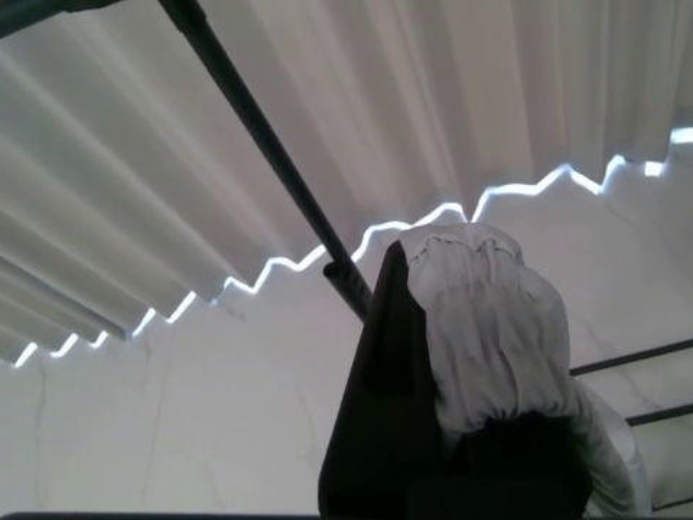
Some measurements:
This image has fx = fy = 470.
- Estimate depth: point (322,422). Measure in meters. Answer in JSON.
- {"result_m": 1.29}
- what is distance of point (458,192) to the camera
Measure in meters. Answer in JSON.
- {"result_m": 1.43}
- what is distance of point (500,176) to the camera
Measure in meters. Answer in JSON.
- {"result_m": 1.45}
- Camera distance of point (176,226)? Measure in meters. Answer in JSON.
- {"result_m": 1.46}
